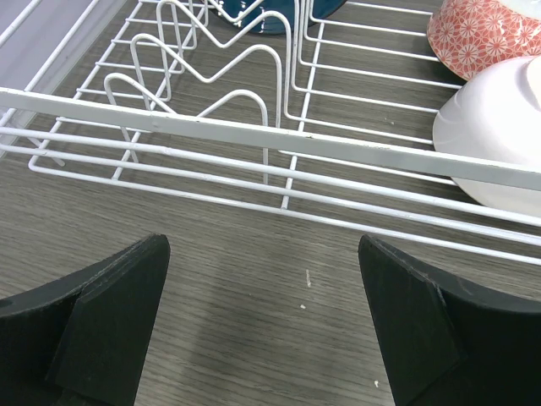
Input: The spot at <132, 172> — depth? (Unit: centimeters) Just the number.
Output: 25
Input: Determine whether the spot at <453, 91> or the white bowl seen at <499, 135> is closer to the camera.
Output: white bowl seen at <499, 135>
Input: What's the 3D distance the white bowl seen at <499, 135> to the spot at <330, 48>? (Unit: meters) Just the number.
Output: 0.17
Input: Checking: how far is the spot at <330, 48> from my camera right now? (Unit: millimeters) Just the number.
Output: 294
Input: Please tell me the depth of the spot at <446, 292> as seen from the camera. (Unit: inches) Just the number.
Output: 3
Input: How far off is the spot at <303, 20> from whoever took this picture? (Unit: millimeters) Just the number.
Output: 288
